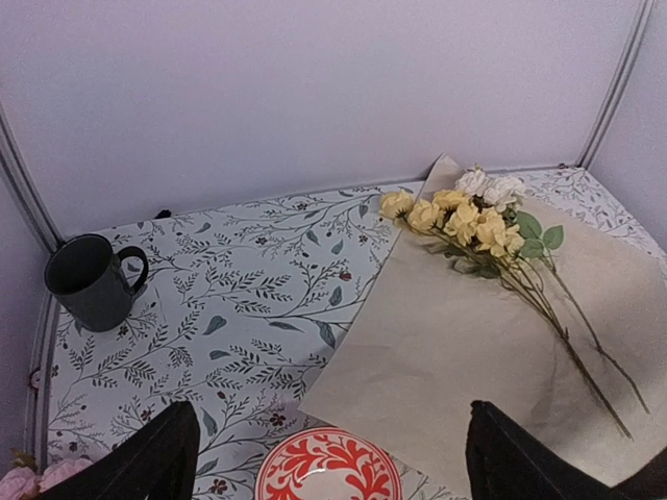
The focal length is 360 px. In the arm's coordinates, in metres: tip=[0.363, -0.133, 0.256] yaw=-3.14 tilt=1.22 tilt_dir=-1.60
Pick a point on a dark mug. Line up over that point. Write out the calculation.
Dark mug: pixel (84, 276)
Spot straight below the gripper: (310, 491)
Offset right in the picture: about -0.289 m
Offset up in the picture: about 0.198 m
Picture right, in the arm's axes = (cos(yaw), sin(yaw)) = (cos(-3.14), sin(-3.14)) = (-1.000, -0.002)
Picture up, in the arm's axes = (-sin(yaw), cos(yaw)) = (0.002, -1.000)
Move = offset right * picture right + offset up * picture up = -0.289 * (-1.000, -0.002) + 0.198 * (0.002, -1.000) = (0.289, -0.197) m
New position = tip + move = (0.363, -0.133) + (0.289, -0.197) = (0.652, -0.330) m
Length of the move = sqrt(0.289^2 + (-0.197)^2) = 0.350 m
Lined up before the move (within 0.02 m)? 0.350 >= 0.02, so no
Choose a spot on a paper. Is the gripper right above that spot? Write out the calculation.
Paper: pixel (439, 341)
Spot straight below the gripper: (310, 491)
Offset right in the picture: about 0.143 m
Offset up in the picture: about 0.166 m
Picture right, in the arm's axes = (cos(yaw), sin(yaw)) = (cos(-3.14), sin(-3.14)) = (-1.000, -0.002)
Picture up, in the arm's axes = (-sin(yaw), cos(yaw)) = (0.002, -1.000)
Move = offset right * picture right + offset up * picture up = 0.143 * (-1.000, -0.002) + 0.166 * (0.002, -1.000) = (-0.143, -0.166) m
New position = tip + move = (0.363, -0.133) + (-0.143, -0.166) = (0.220, -0.299) m
Length of the move = sqrt((-0.143)^2 + (-0.166)^2) = 0.219 m
Lined up (within 0.02 m)? 0.219 >= 0.02, so no
